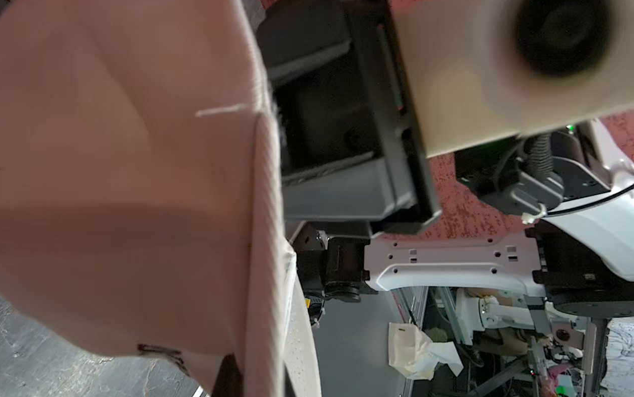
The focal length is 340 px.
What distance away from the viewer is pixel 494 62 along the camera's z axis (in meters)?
0.09

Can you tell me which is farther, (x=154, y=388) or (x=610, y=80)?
(x=154, y=388)

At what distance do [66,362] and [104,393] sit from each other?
5.1cm

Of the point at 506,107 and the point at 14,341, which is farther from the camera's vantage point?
the point at 14,341

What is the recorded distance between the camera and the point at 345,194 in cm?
11.9

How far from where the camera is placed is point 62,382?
0.929 ft

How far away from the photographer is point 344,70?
0.395 ft

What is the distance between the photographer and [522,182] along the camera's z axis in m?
0.22

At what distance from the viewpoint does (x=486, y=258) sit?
0.44 meters

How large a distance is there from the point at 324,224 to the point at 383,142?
0.05m

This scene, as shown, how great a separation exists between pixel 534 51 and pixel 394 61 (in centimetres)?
5.3

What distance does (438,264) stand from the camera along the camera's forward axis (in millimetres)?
462

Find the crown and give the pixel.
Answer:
[97,149]

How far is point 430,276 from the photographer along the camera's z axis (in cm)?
46.8

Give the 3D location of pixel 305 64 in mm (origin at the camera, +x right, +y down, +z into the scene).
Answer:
(-5, -43, 115)

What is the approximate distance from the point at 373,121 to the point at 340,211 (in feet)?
0.10

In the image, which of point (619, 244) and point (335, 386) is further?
point (335, 386)

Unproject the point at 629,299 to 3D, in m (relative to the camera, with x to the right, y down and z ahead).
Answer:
(0.271, 0.081, 0.368)
